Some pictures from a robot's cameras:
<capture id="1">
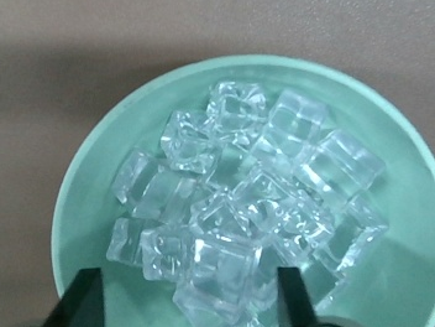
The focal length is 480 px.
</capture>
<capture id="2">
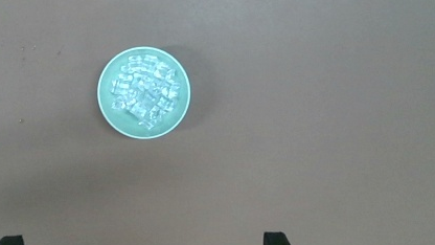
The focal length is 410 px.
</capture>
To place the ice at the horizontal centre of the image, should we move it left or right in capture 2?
Right.
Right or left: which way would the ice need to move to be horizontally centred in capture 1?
Left.
